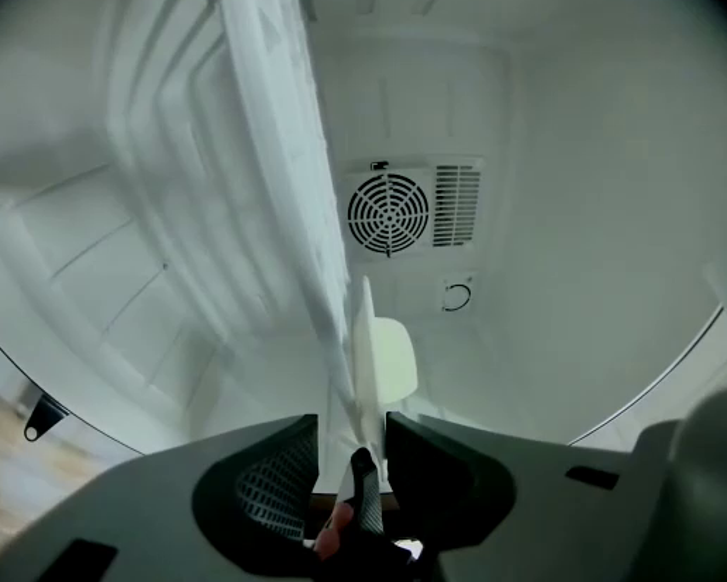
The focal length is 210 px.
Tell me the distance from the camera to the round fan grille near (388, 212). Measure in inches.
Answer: 7.8 in.
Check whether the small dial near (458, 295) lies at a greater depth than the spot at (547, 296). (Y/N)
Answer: Y.
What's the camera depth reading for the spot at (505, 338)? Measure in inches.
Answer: 9.1 in.
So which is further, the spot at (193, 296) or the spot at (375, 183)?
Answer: The spot at (193, 296).
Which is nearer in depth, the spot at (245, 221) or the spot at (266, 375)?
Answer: The spot at (245, 221).
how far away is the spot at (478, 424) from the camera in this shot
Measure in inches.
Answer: 7.3 in.
